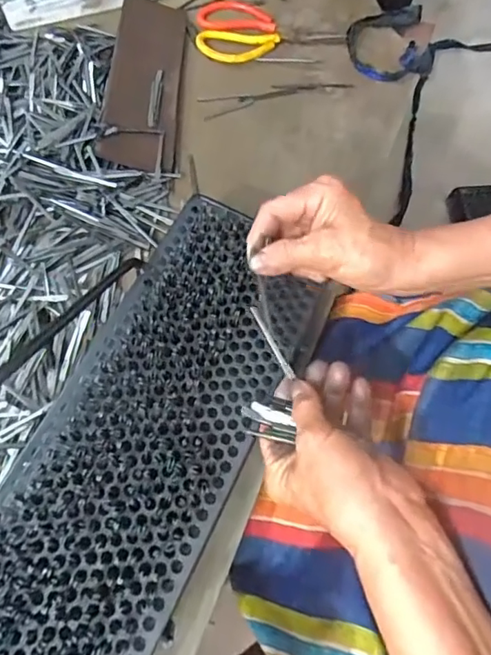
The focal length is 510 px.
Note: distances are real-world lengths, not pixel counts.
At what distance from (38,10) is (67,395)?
0.521 meters

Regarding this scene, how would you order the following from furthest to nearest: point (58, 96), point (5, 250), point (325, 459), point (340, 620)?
1. point (58, 96)
2. point (5, 250)
3. point (340, 620)
4. point (325, 459)

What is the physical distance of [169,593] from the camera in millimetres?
363

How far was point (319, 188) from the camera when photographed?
0.349 meters

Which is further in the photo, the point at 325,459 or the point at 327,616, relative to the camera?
the point at 327,616

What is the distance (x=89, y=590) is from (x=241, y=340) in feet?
0.655

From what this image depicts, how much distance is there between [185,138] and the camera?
0.563 meters

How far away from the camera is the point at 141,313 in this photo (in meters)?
0.419

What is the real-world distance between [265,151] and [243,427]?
0.319m

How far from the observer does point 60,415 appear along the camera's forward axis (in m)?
0.387

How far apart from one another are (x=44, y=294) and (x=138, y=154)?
182mm

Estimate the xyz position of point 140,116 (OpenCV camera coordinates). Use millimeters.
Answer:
(-118, -238, 541)

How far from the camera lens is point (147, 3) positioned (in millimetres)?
597

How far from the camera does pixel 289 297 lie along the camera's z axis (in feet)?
1.422

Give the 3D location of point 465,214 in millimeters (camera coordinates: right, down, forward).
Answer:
(474, -254, 1137)

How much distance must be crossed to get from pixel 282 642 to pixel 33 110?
56.0 cm

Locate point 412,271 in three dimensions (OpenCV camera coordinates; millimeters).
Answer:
(111, -40, 355)

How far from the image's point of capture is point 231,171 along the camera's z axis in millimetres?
549

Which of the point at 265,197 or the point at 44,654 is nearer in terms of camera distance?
the point at 44,654

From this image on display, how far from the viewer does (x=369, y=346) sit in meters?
0.493

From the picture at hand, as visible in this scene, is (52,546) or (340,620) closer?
(52,546)

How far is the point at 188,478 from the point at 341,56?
1.735 feet

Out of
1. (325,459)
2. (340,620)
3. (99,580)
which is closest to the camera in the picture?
(325,459)
